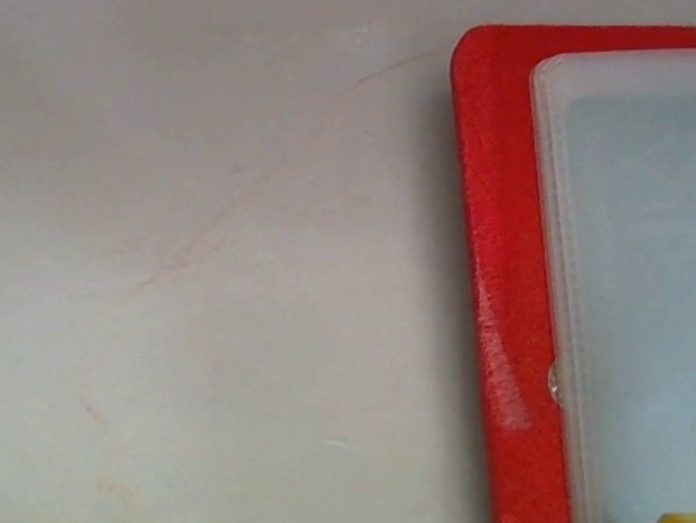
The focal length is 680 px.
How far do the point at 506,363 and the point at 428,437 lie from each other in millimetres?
16

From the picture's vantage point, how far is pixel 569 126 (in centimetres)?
10.9

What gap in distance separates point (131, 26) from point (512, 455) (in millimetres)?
88

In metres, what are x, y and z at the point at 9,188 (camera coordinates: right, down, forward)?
(-0.051, -0.011, 0.099)

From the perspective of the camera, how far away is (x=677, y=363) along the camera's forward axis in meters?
0.110

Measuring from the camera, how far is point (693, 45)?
11.5 cm

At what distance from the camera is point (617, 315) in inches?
4.23

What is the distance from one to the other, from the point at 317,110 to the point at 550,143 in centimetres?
3.7

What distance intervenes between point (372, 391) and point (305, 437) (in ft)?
0.041

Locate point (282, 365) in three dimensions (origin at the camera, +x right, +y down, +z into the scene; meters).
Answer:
(-0.010, 0.016, 0.102)

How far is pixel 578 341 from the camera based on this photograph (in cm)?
10.5

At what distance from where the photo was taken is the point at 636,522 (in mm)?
105

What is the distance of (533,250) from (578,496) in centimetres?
3.7

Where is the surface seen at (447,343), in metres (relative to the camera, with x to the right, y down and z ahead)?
(0.015, 0.013, 0.107)

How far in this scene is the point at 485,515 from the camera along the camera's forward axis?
0.103 m

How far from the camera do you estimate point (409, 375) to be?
0.105 m

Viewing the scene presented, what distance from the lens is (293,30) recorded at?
11.0cm
